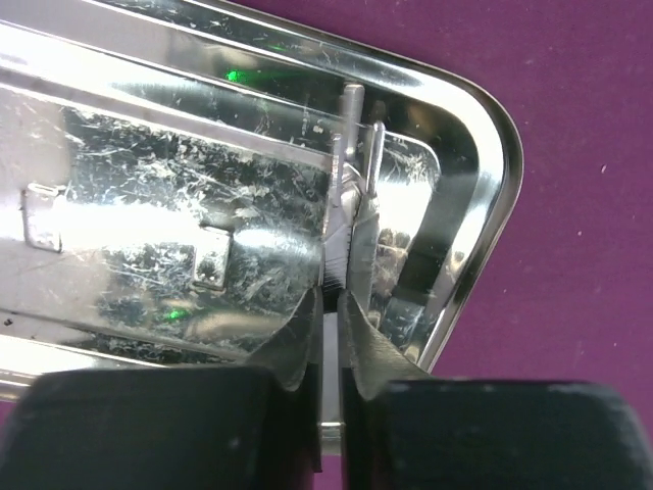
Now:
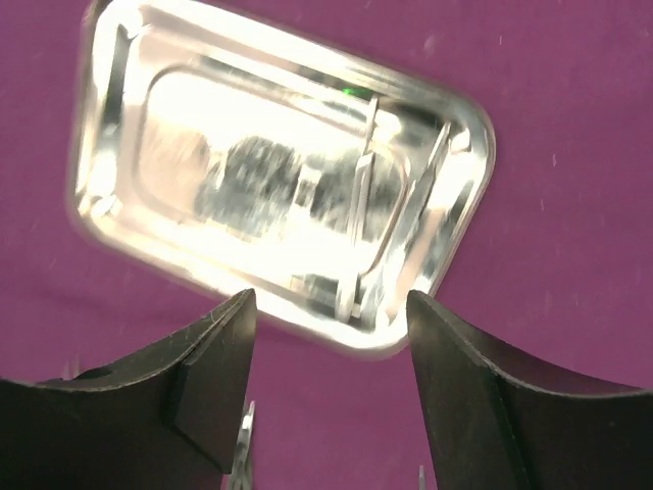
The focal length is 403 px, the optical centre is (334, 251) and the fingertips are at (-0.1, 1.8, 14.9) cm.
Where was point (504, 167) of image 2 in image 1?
[530, 187]
